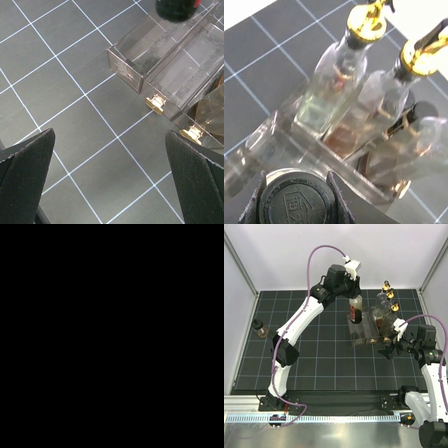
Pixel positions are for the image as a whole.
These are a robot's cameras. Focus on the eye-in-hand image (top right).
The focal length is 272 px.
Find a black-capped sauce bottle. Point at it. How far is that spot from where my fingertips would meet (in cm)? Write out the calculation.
Where the fingertips would meet: at (296, 177), depth: about 14.9 cm
Black-capped sauce bottle: at (298, 212), depth: about 10.8 cm
Ahead = object depth - fingertip depth = 10.8 - 14.9 = -4.1 cm
Right of the fingertips: about 0.2 cm
Down from the fingertips: about 0.9 cm
Total distance = sqrt(ahead^2 + right^2 + down^2) = sqrt((-4.1)^2 + 0.2^2 + 0.9^2) = 4.2 cm
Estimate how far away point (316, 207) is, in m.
0.109
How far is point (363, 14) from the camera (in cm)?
23.2
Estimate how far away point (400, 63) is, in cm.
24.3
